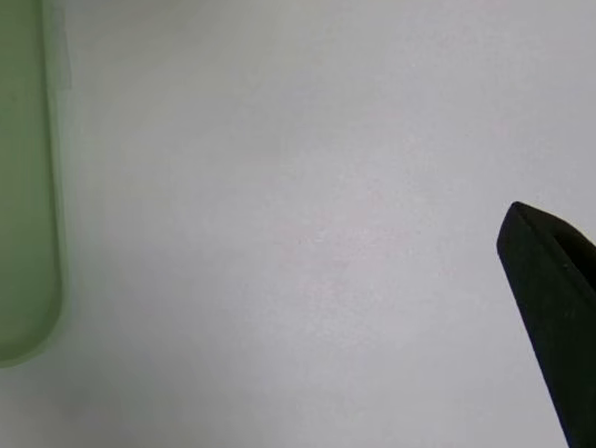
In this picture, how far from the camera is the spot at pixel (60,11)? [mm] 269 mm
What's the distance to the spot at pixel (381,50) from the camera position? [mm] 292 mm
what is distance of the spot at pixel (498,327) to the camera
[mm] 325 mm
need distance the spot at pixel (151,127) to the spot at pixel (383,132)
[mm] 92 mm
